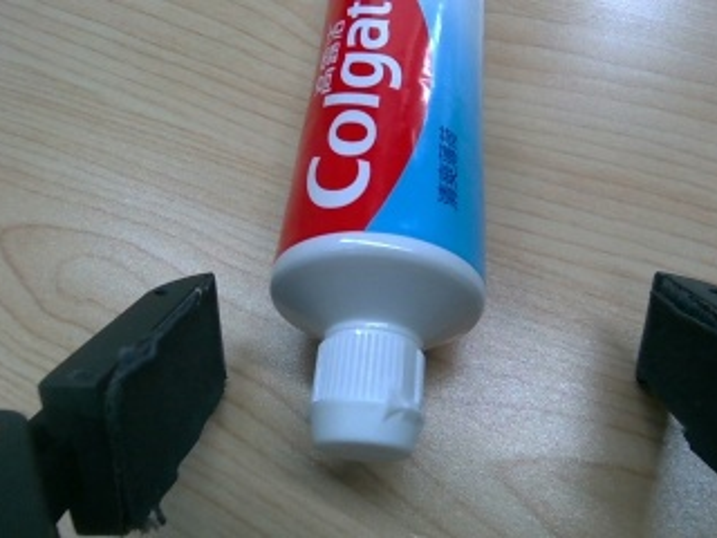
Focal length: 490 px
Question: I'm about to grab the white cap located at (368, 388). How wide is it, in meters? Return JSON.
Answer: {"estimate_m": 0.017}

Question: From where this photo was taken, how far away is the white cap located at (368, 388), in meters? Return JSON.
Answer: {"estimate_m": 0.072}

